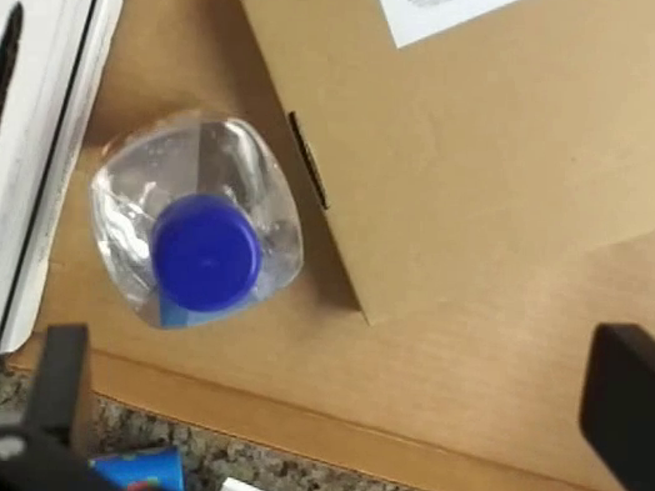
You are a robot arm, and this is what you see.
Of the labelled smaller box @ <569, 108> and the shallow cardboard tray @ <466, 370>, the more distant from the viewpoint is the shallow cardboard tray.
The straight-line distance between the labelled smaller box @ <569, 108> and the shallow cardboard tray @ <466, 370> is 13.6 cm.
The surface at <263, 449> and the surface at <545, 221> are 16.9 cm apart.
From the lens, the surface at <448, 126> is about 39.9 cm away.
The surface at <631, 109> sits 39.9 cm from the camera.
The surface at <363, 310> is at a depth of 41.7 cm.
